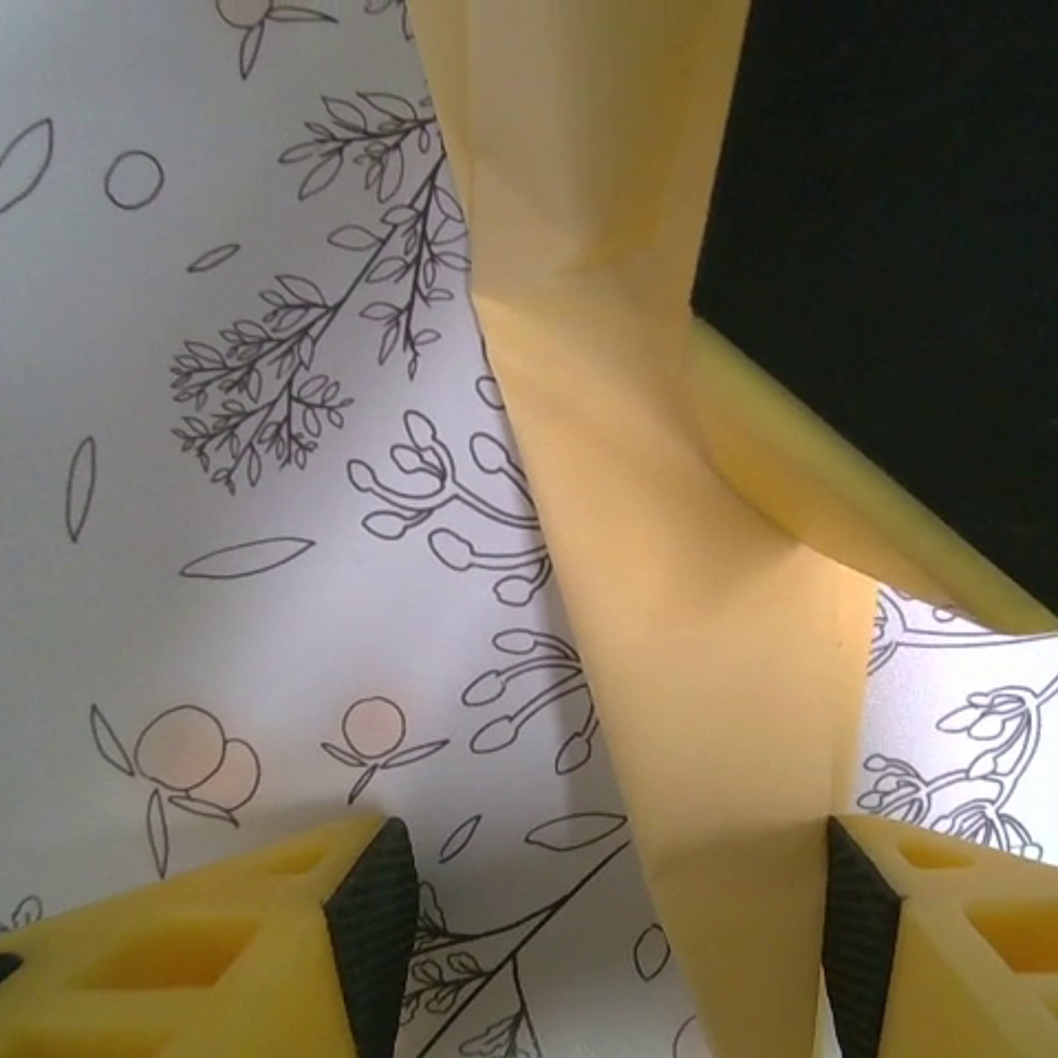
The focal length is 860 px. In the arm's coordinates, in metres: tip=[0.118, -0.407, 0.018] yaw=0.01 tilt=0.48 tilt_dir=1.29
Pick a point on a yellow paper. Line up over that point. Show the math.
Yellow paper: pixel (706, 662)
Going straight down, the gripper lands at: (608, 829)
Gap right in the image ≈ 0.010 m
Gap up in the image ≈ 0.019 m
Image right, in the arm's axes = (cos(yaw), sin(yaw)) = (cos(0.01), sin(0.01)) = (1.000, 0.010)
Image up, in the arm's axes = (-sin(yaw), cos(yaw)) = (-0.010, 1.000)
Move = gap right · image right + gap up · image up = 0.010 · (1.000, 0.010) + 0.019 · (-0.010, 1.000) = (0.010, 0.019) m
New position = tip + move = (0.118, -0.407) + (0.010, 0.019) = (0.128, -0.388) m
Distance to move = √(0.010² + 0.019²) = 0.021 m
Lined up to begin with (within 0.02 m)? 0.021 ≥ 0.02, so no
